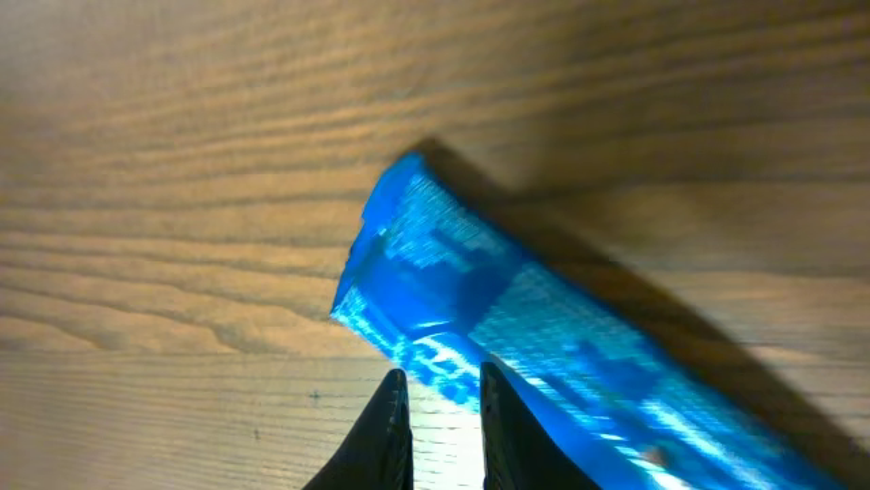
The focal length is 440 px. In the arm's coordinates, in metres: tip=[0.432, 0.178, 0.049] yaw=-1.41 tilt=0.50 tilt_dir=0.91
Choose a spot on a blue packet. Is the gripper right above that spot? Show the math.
Blue packet: pixel (544, 325)
Spot straight below the gripper: (467, 363)
Offset right in the picture ≈ 0.020 m
Offset up in the picture ≈ 0.012 m
Picture right, in the arm's axes = (cos(yaw), sin(yaw)) = (cos(-1.41), sin(-1.41)) = (0.160, -0.987)
Picture up, in the arm's axes = (-sin(yaw), cos(yaw)) = (0.987, 0.160)
Move = offset right × picture right + offset up × picture up = 0.020 × (0.160, -0.987) + 0.012 × (0.987, 0.160) = (0.015, -0.018) m
Target = tip + move = (0.432, 0.178) + (0.015, -0.018) = (0.447, 0.160) m
Length of the move = √(0.015² + (-0.018)²) = 0.023 m
Lined up (within 0.02 m)? 0.023 ≥ 0.02, so no
